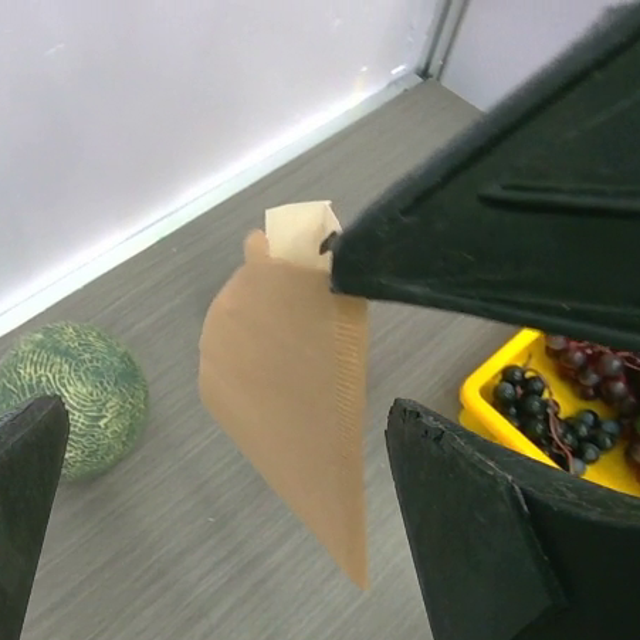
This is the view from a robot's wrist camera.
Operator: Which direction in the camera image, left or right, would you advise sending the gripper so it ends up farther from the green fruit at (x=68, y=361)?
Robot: right
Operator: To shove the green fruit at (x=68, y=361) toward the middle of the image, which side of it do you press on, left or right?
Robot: left
